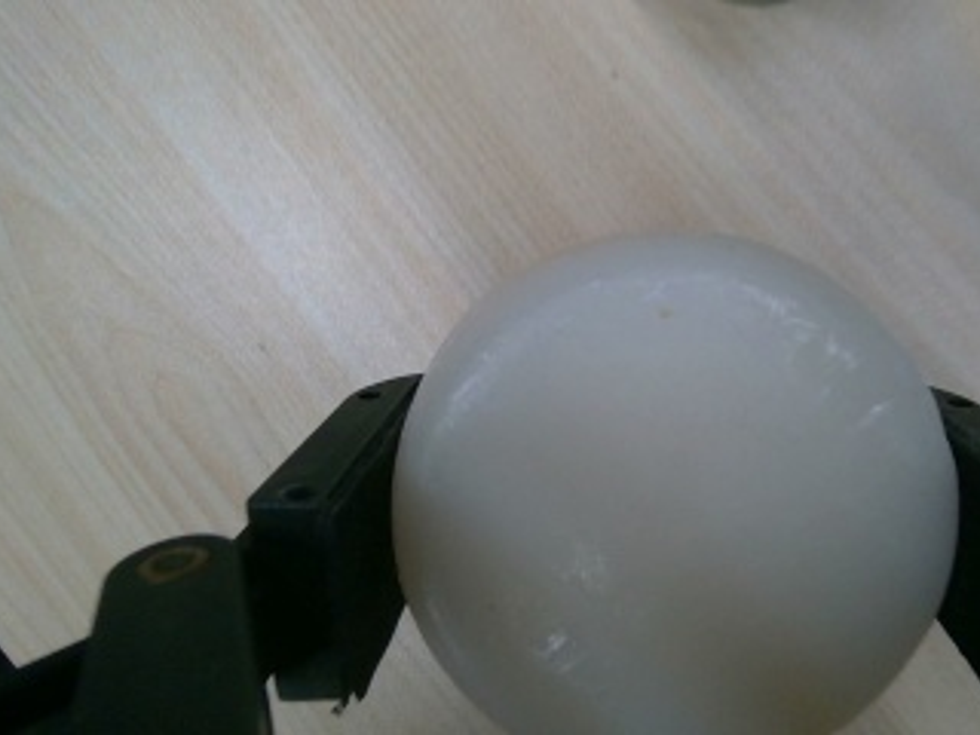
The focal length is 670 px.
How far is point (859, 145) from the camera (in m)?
0.132
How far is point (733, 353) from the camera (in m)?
0.071
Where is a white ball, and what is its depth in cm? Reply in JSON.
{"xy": [675, 485], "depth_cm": 7.1}
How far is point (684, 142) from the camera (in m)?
0.134
